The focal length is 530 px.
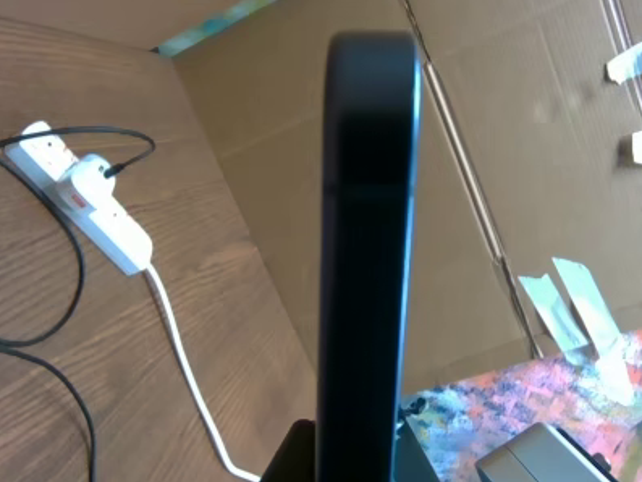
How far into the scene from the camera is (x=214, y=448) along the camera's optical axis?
27.25 inches

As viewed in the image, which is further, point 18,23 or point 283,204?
point 283,204

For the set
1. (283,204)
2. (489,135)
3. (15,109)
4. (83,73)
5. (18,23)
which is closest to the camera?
(15,109)

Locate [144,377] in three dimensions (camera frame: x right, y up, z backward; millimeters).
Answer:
(-210, -163, -622)

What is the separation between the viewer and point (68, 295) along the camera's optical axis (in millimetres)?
562

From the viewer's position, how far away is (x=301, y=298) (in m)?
1.085

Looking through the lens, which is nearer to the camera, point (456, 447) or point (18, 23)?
point (18, 23)

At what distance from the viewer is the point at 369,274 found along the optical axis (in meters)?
0.060

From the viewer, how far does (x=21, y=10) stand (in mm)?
639

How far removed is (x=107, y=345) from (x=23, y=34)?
0.396 m

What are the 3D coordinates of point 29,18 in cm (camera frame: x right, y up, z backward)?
(-36.4, 27.7, -66.6)

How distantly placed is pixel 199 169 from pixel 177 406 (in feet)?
1.510

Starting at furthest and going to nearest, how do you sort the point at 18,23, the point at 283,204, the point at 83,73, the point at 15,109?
the point at 283,204
the point at 83,73
the point at 18,23
the point at 15,109

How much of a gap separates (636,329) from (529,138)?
1.357 feet

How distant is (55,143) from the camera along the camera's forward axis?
59.2 centimetres

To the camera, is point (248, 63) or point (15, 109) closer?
point (15, 109)

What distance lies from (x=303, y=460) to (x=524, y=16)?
97.5 centimetres

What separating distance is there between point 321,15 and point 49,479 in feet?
2.713

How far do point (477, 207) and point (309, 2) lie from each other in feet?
1.577

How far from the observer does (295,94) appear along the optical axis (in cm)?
99.7

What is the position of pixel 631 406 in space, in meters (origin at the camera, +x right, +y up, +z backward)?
(0.609, -0.325, -1.005)

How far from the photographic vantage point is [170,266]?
761mm

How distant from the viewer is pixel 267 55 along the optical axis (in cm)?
99.1
